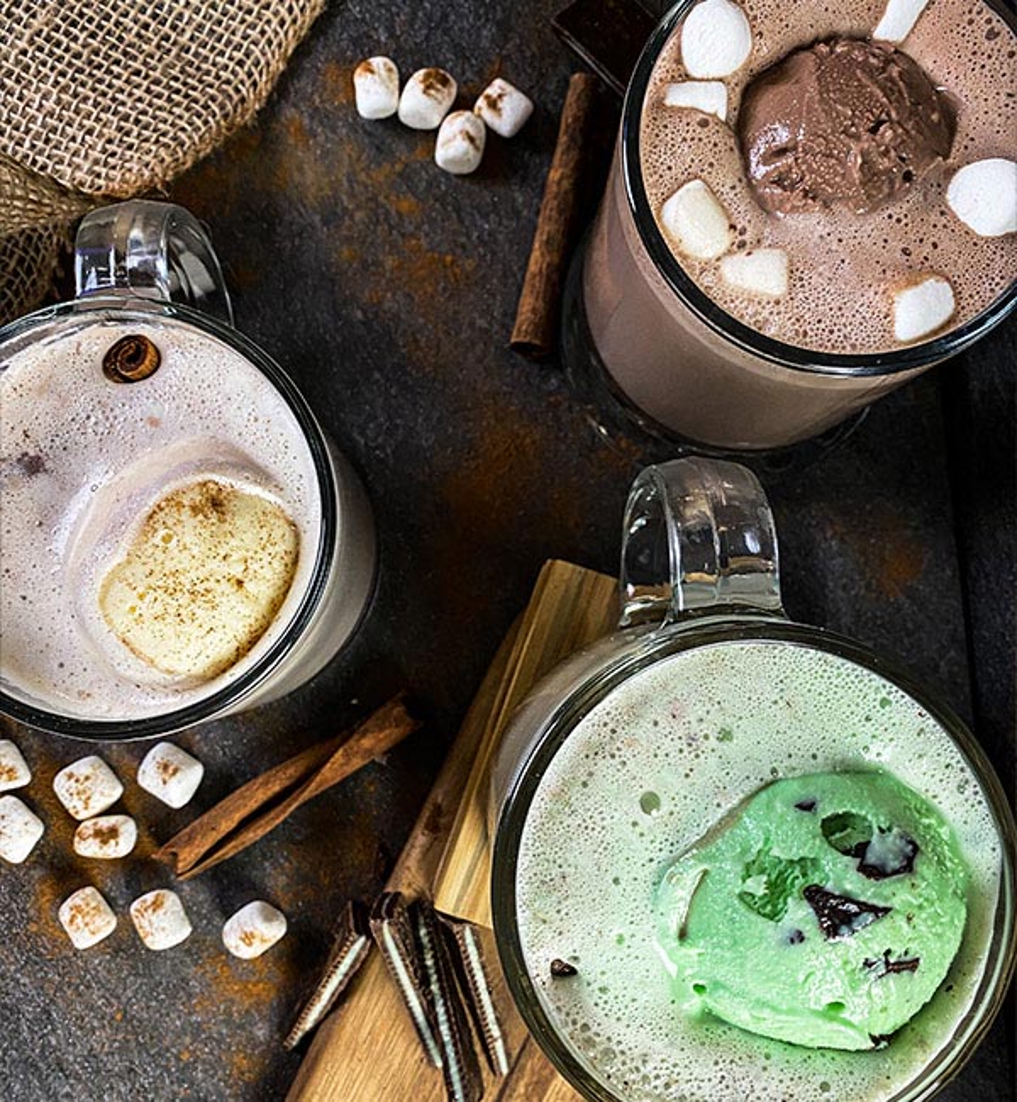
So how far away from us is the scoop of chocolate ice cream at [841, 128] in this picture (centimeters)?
roughly 39.8 centimeters
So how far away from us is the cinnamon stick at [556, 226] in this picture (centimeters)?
roughly 47.8 centimeters
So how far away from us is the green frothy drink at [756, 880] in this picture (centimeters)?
roughly 37.2 centimeters
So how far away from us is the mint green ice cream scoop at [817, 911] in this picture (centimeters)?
roughly 36.9 centimeters
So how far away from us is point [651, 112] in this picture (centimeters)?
roughly 40.8 centimeters
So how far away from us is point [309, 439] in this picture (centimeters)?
roughly 41.4 centimeters
